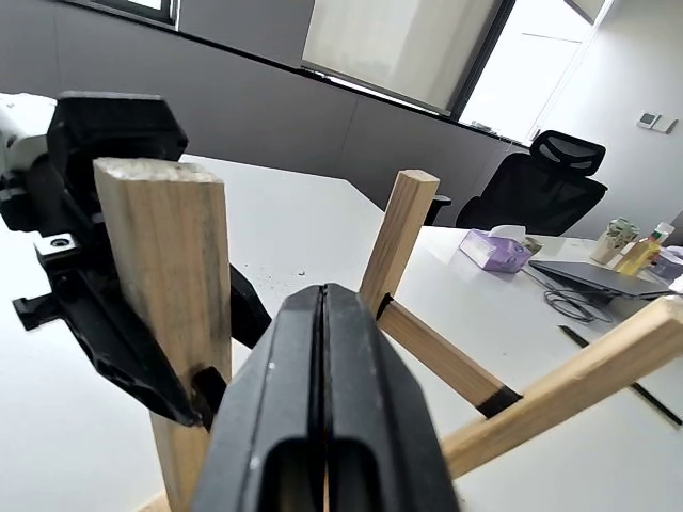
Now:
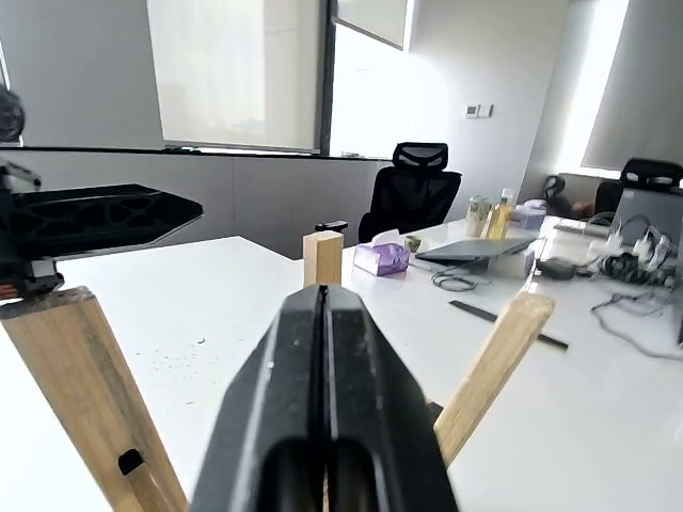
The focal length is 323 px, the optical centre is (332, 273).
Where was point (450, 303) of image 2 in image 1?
[560, 327]
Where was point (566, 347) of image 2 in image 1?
[679, 423]
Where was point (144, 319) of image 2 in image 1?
[255, 233]
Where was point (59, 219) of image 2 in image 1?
moved
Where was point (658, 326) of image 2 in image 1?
out of view
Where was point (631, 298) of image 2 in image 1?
out of view
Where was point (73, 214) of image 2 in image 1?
moved
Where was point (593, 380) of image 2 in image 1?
out of view
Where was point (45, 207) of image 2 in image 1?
moved
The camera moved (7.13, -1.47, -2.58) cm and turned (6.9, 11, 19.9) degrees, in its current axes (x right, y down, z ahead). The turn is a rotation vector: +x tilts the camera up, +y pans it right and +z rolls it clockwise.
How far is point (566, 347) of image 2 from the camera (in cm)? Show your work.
In image 1: (679, 423)
Lens distortion: too large to triangulate
Depth ≈ 57.7 cm
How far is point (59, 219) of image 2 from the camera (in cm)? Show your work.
In image 1: it moved, so can't triangulate
Depth ≈ 12.9 cm
